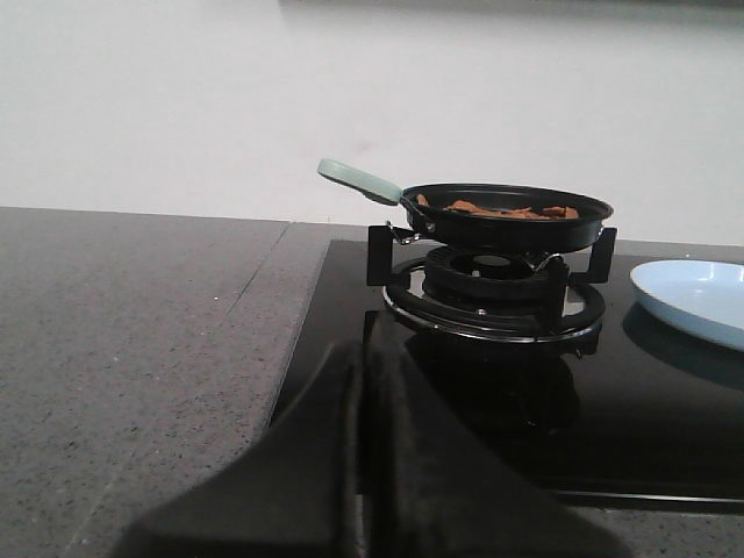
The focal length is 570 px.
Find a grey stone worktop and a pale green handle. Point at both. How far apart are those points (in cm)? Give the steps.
Grey stone worktop: at (129, 338), depth ≈ 39.0 cm
Pale green handle: at (359, 181), depth ≈ 37.9 cm
Difference in the image plane ≈ 18.9 cm
Depth difference = 39.0 - 37.9 = 1.1 cm
Straight-line distance = sqrt(difference in the image plane^2 + depth difference^2) = sqrt(18.9^2 + 1.1^2) = 18.9 cm
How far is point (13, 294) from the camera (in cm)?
45.8
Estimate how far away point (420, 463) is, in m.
0.073
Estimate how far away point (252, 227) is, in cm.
70.4
